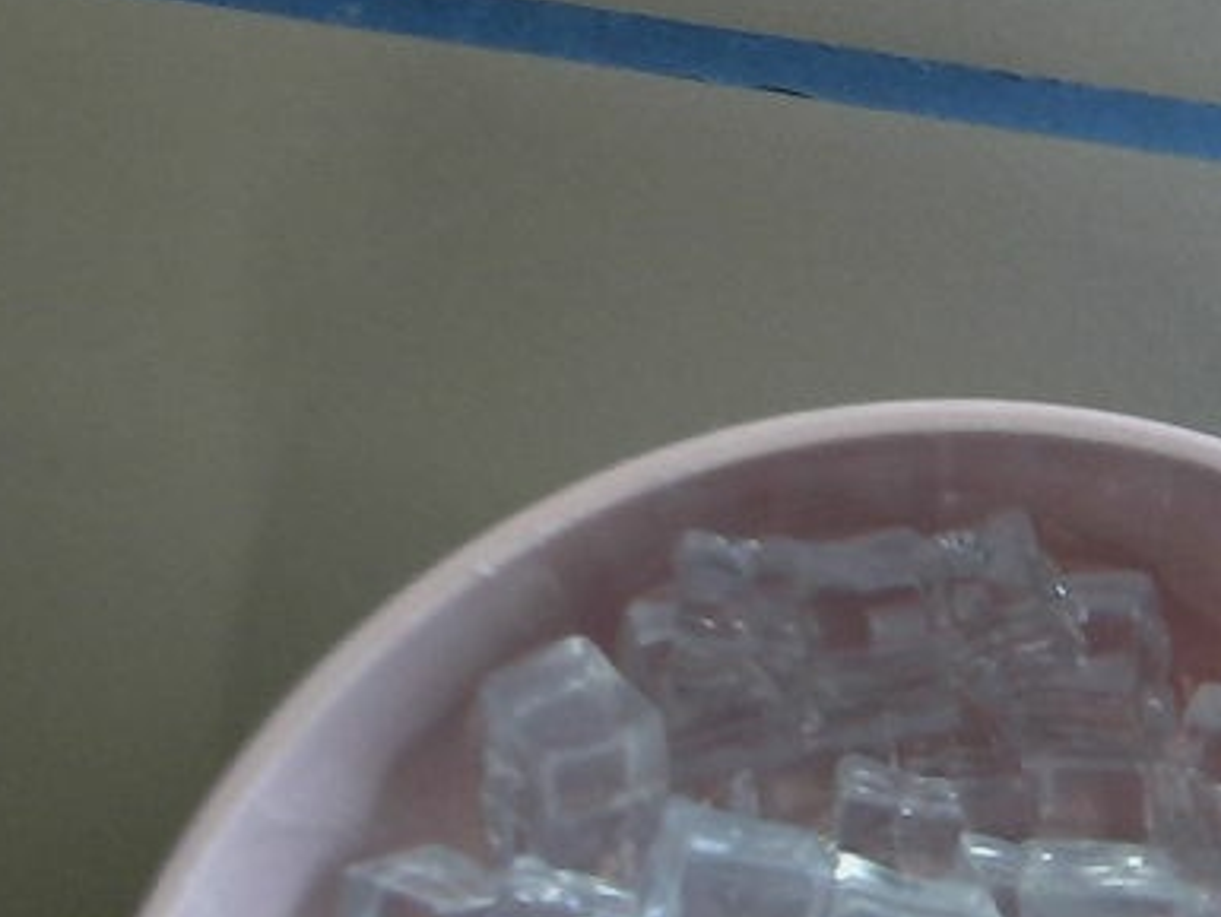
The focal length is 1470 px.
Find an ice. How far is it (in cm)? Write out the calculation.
Pixel: (572, 734)
Edges: (570, 639), (578, 867)
Size in pixels = sqrt((578 - 570)^2 + (867 - 639)^2) = 228 px
True size ≈ 3.2 cm
Depth = focal length * true size / size in pixels = 1470 * 3.2 / 228 = 20.6 cm
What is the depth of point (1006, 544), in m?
0.21
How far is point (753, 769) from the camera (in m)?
0.22
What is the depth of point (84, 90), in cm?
25.8
